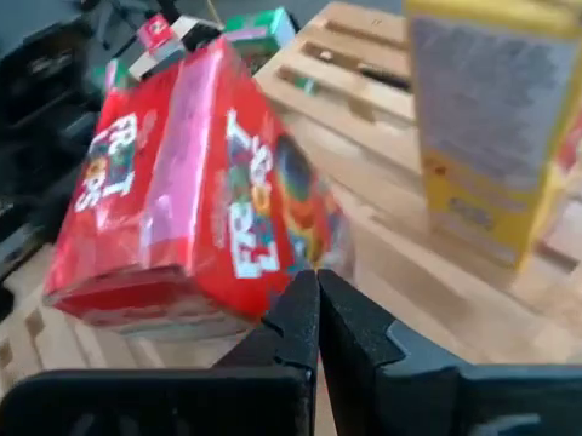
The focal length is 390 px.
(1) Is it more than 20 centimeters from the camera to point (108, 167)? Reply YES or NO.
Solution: NO.
